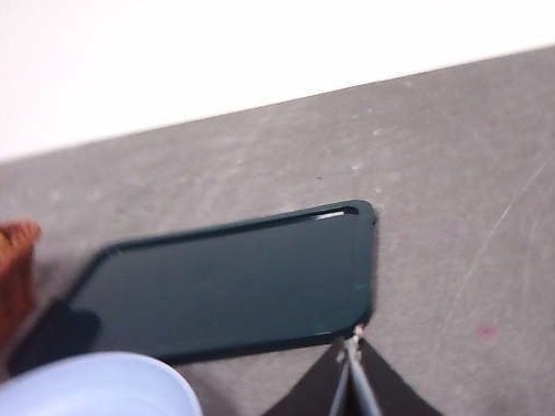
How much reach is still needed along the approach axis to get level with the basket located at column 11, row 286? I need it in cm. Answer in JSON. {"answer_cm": 24.7}
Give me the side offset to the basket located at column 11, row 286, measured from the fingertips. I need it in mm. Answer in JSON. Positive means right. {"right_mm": -261}
